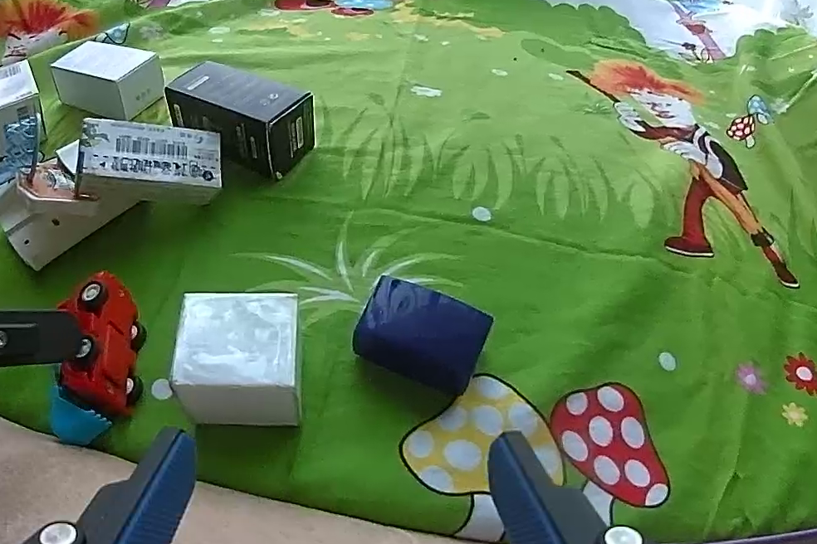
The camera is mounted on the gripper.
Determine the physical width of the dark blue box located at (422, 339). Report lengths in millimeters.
48 millimeters
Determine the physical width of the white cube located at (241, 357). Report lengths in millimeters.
44 millimeters
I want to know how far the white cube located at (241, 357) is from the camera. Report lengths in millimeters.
170 millimeters
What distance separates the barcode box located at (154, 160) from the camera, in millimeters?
227 millimeters
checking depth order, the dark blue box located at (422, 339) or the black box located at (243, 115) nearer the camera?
the dark blue box
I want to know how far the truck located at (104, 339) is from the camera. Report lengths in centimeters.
18.0 centimeters
